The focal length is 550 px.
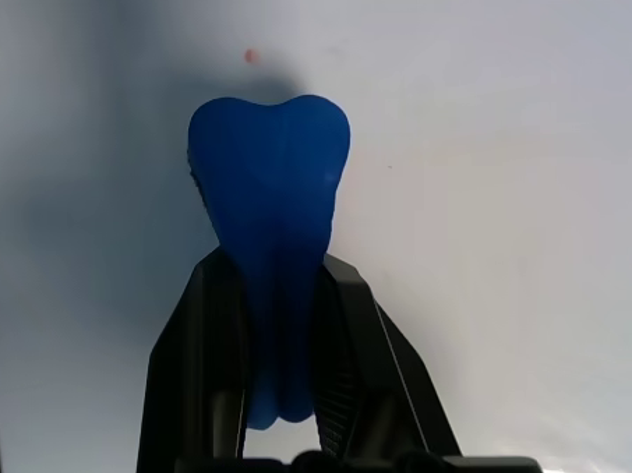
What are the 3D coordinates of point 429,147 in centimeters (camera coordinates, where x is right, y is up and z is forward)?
(3.7, 3.0, 18.7)

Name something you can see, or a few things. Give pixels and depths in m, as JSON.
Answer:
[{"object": "blue eraser", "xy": [271, 170], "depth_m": 0.128}]

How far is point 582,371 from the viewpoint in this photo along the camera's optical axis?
199mm

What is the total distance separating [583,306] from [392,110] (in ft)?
0.309

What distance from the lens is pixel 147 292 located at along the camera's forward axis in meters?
0.177

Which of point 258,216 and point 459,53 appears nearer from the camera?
point 258,216

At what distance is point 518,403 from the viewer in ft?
0.645

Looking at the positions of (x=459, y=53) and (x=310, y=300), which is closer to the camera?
(x=310, y=300)

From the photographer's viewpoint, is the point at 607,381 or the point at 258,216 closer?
the point at 258,216

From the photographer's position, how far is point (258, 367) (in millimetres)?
125

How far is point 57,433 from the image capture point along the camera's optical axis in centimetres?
17.6

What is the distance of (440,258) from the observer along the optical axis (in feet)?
0.621

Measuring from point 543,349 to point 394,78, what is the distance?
0.346ft

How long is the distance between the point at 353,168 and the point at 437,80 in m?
0.040

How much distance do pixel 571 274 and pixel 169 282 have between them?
13.6 cm

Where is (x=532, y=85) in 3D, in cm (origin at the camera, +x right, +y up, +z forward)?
(7.2, 5.1, 19.0)

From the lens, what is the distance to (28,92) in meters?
0.169

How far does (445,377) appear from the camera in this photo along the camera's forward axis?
0.192 meters
